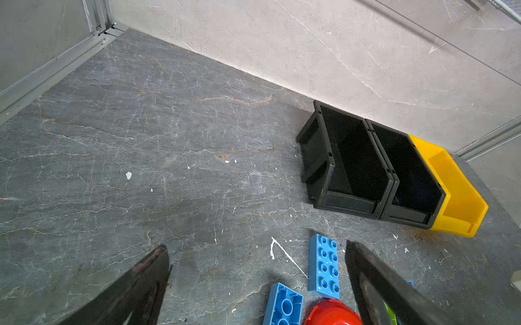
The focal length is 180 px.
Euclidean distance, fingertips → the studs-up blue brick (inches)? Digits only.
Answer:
7.3
